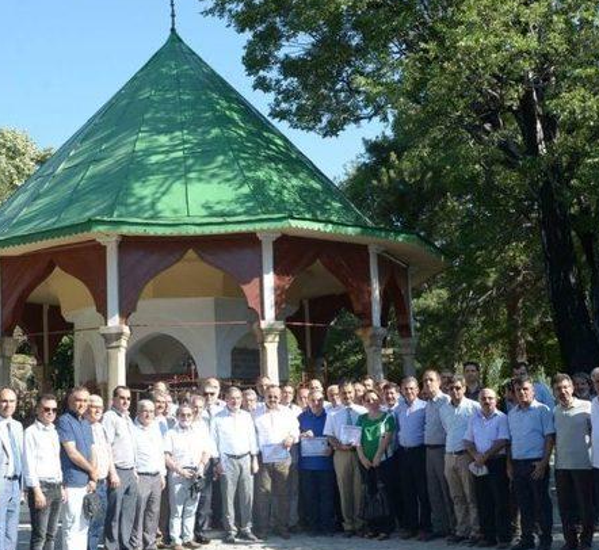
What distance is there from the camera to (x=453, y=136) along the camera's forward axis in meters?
16.0

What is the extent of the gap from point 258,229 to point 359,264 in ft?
7.57

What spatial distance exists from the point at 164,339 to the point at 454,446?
400 inches

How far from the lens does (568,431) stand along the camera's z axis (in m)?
9.85

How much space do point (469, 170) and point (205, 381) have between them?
5.33m

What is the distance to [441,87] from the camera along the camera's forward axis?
14504 millimetres

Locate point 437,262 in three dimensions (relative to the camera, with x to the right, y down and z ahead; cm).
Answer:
(247, -23, 1872)

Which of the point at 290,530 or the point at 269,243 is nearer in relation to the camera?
the point at 290,530

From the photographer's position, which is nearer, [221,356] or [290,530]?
[290,530]

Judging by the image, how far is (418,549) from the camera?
413 inches

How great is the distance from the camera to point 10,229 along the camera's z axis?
16.7 m

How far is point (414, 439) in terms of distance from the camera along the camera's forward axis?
447 inches

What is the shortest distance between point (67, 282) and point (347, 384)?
30.1ft

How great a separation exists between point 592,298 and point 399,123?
4596 millimetres

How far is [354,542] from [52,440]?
3.86 meters

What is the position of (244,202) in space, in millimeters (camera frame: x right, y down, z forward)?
(-835, -1104, 16014)

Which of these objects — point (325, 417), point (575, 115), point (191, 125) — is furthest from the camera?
point (191, 125)

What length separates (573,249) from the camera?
1694 cm

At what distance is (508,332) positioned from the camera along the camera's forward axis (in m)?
24.8

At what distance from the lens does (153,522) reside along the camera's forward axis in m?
10.9

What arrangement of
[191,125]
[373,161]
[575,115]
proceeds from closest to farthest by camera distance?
1. [575,115]
2. [191,125]
3. [373,161]

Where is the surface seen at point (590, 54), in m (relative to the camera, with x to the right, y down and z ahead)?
(4.11, -3.11, 14.74)
